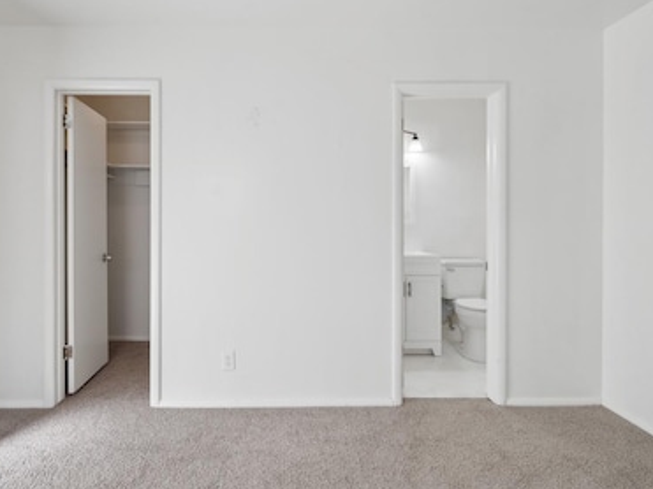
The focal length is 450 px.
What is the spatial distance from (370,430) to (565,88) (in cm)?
243

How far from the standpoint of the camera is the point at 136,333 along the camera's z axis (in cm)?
425

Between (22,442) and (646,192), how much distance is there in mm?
3675

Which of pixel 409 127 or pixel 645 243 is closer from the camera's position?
pixel 645 243

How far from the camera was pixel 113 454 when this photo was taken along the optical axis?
87.1 inches

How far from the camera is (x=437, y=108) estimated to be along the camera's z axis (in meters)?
4.54

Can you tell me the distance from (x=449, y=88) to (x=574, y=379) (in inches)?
79.5

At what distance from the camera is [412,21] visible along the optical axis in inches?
107

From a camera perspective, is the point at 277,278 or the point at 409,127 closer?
the point at 277,278

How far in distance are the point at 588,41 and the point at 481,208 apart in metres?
1.91

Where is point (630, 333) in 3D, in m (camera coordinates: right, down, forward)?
(1.77, 0.51, 2.82)

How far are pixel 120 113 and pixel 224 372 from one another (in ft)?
8.85

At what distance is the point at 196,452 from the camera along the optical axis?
2270 mm

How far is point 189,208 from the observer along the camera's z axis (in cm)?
275

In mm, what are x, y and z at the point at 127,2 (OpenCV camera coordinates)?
(-1117, -1351, 2337)

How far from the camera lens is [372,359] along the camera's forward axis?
291 cm

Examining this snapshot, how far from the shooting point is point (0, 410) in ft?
8.61

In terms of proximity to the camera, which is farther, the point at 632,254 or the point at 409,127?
the point at 409,127

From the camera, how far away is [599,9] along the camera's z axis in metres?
2.65

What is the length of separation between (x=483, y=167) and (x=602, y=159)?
1627mm

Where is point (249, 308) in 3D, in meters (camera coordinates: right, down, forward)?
(-0.51, 0.40, 2.82)
